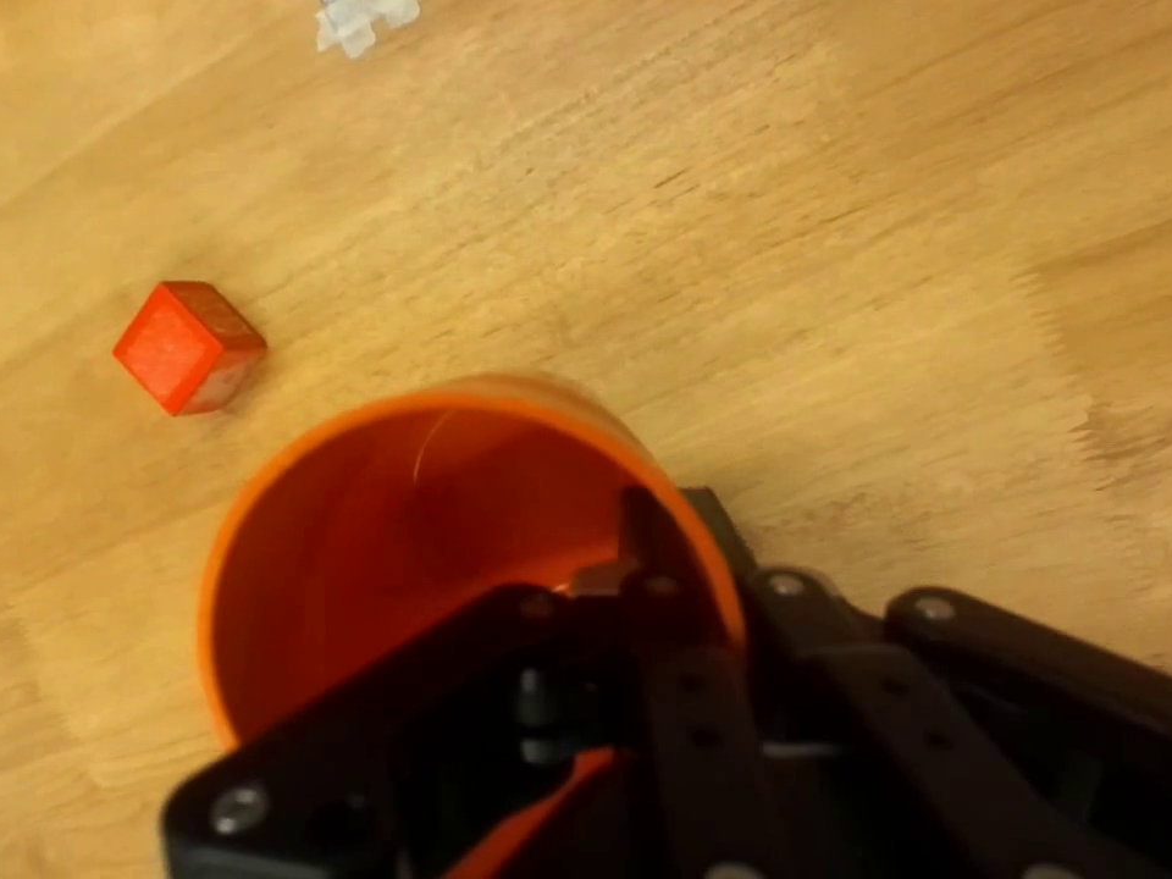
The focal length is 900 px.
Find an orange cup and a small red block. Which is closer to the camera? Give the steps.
Orange cup: pixel (403, 526), depth ≈ 19.7 cm
Small red block: pixel (177, 348), depth ≈ 32.7 cm
Compare the depths: 19.7 < 32.7
Answer: orange cup
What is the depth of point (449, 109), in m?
0.31
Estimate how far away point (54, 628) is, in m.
0.41
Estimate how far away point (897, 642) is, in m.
0.12
